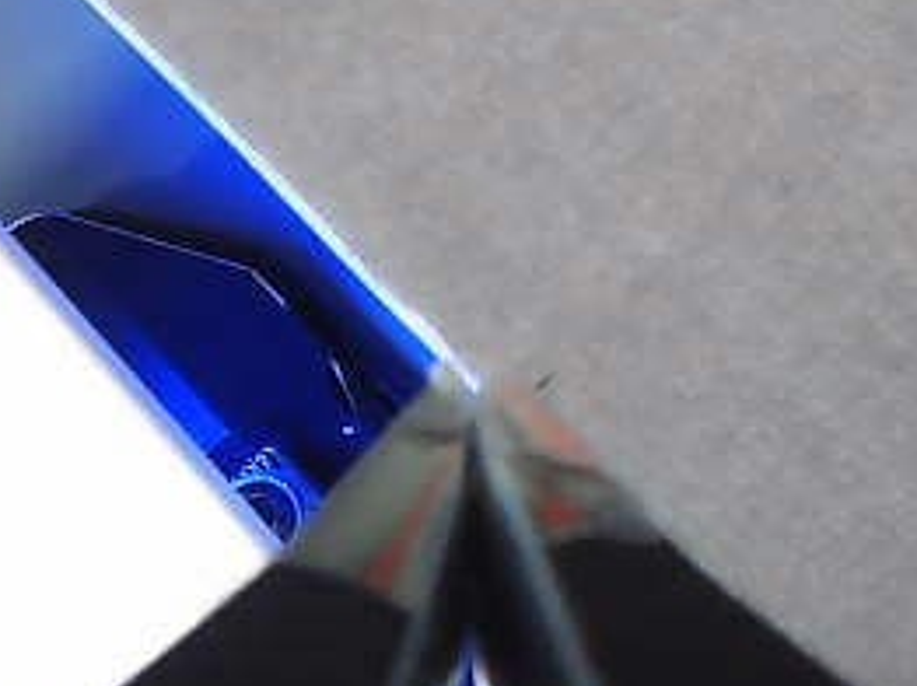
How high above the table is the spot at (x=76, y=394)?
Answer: roughly 0.0 cm
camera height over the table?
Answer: roughly 32.8 cm
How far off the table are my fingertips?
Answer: roughly 19.3 cm
